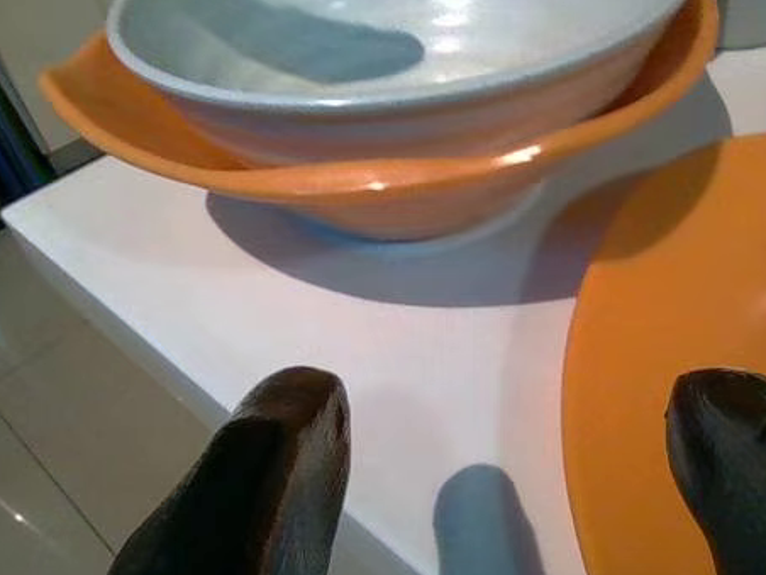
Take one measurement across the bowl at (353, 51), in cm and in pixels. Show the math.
True size ~ 13.2 cm
Edge pixels: (114, 51), (648, 51)
Size in the image = 648 - 114 = 534 px
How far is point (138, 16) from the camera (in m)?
0.202
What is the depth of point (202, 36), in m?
0.221
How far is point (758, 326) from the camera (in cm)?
17.1
